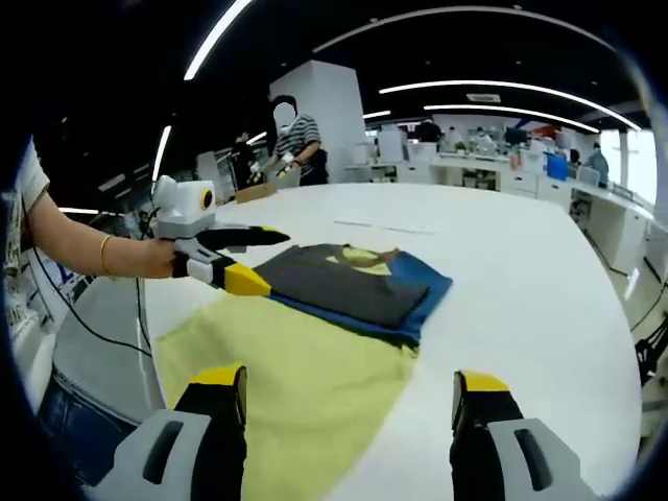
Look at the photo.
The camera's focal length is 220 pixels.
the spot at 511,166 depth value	1.644 m
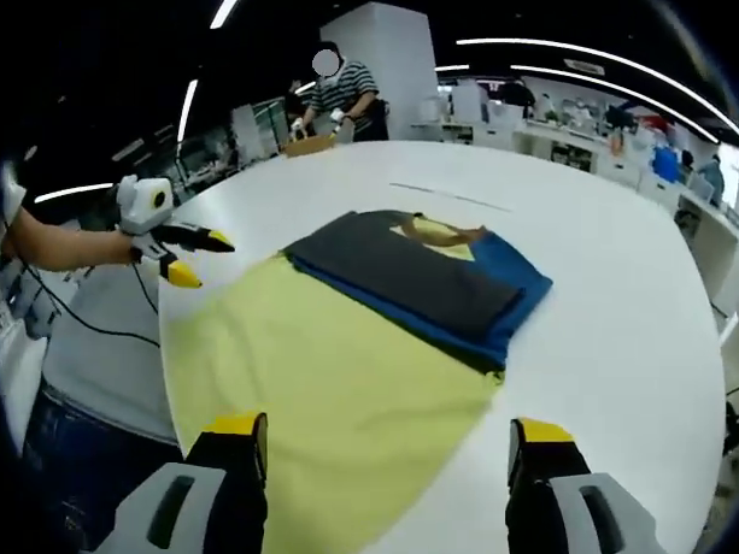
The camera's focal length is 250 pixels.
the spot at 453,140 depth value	2.867 m
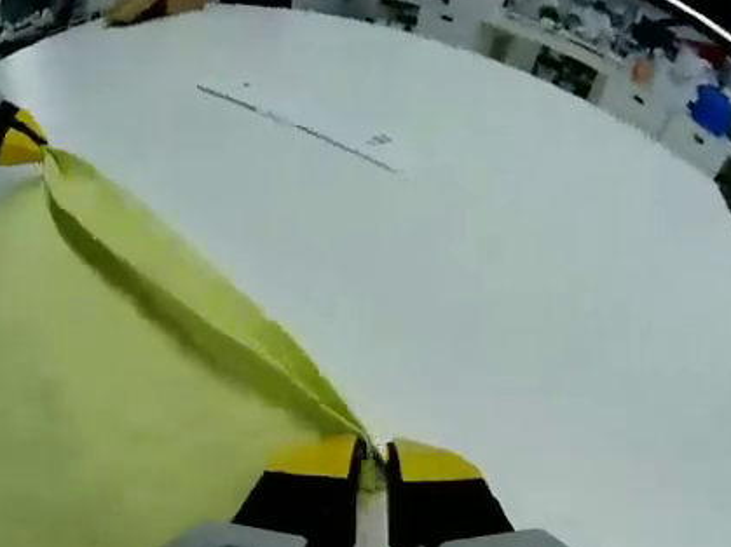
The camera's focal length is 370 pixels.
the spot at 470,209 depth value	0.263 m
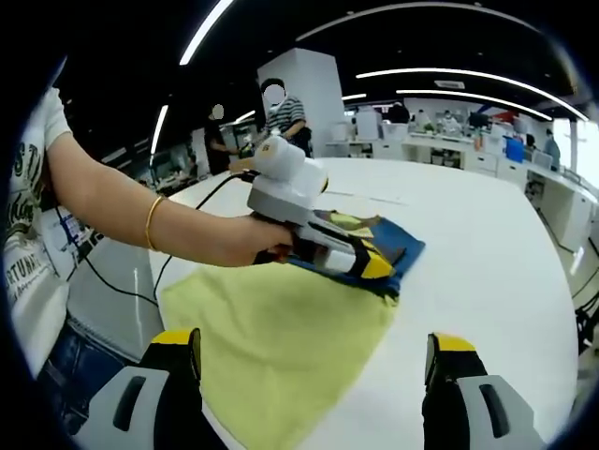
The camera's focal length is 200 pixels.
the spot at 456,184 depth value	0.567 m
